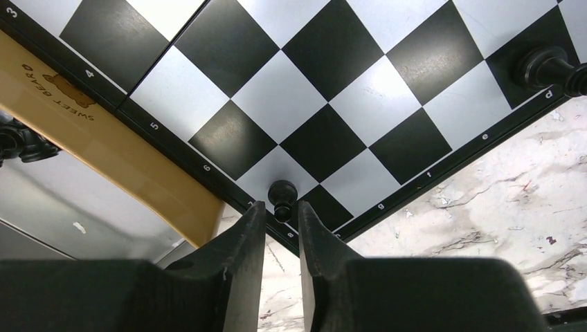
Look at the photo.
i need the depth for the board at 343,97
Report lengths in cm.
13.7 cm
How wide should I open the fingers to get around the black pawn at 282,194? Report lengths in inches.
0.6 in
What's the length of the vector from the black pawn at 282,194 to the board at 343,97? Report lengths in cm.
5.7 cm
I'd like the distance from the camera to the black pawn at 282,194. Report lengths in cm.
15.5 cm
